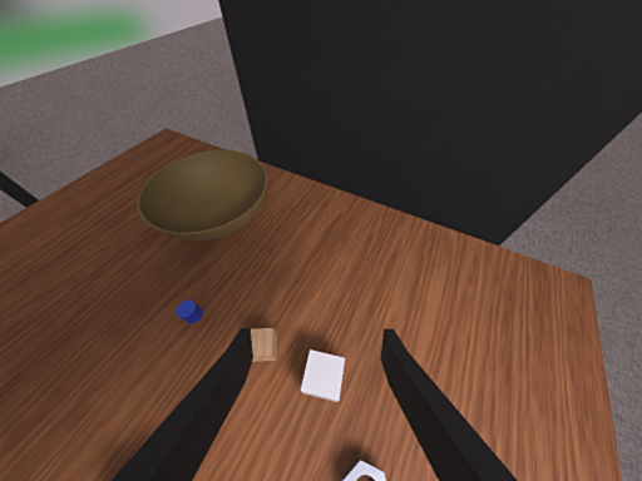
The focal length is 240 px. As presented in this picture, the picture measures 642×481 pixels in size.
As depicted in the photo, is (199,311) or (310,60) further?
(310,60)

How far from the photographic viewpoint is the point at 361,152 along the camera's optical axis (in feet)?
2.025

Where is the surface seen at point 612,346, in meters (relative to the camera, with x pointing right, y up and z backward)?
(1.275, -0.463, -1.034)

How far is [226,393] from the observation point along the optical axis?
94 millimetres

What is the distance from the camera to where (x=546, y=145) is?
16.82 inches

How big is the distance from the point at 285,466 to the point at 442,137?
0.581 meters

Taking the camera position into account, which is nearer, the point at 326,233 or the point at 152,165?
the point at 326,233

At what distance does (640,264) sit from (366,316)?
6.403ft

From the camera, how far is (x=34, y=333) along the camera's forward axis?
25.8cm

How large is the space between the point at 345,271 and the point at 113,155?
7.832 feet

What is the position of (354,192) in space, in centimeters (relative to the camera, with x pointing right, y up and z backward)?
(10.3, 14.9, -73.2)

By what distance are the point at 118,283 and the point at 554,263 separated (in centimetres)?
181.3

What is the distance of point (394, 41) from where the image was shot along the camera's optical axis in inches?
16.68

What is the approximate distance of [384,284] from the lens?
292mm

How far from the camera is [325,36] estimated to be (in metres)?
0.469

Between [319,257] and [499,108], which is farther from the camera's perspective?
[499,108]

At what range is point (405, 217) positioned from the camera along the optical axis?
14.10 inches
